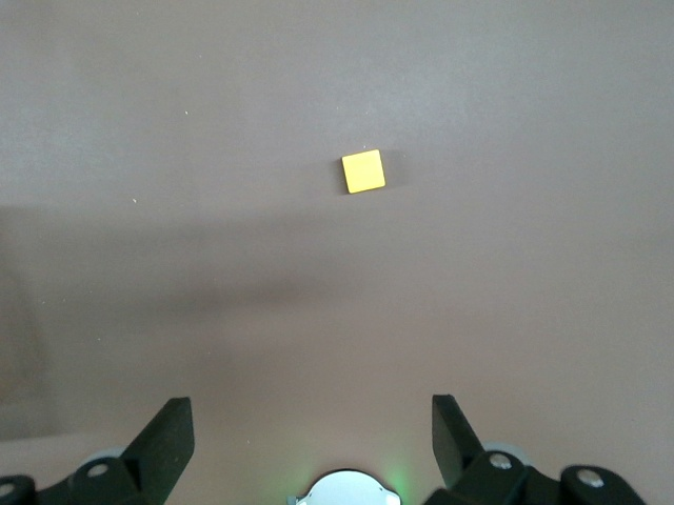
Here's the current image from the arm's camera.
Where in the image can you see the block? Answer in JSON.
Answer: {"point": [363, 170]}
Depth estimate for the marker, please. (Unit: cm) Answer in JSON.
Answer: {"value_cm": null}
